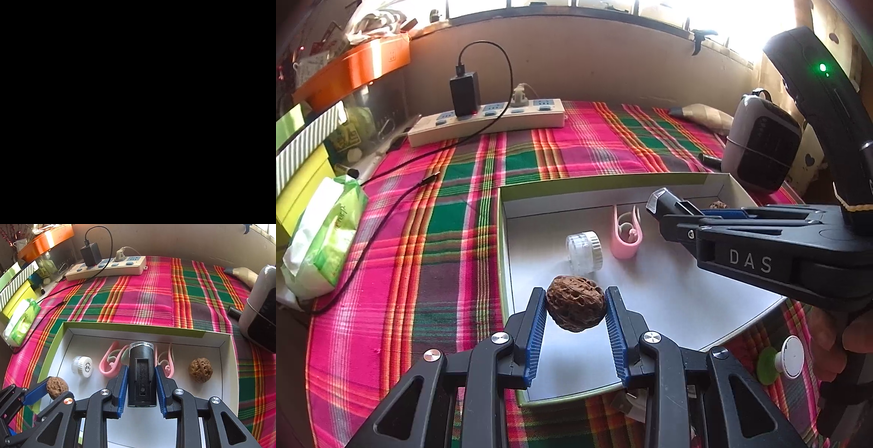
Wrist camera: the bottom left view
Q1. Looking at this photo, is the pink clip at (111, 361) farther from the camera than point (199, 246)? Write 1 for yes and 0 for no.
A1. 0

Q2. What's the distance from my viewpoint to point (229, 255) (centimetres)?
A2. 27.4

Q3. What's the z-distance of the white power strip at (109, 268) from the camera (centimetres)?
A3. 27.2

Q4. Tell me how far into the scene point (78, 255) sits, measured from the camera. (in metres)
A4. 0.418

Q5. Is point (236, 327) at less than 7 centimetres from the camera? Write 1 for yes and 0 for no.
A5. 0

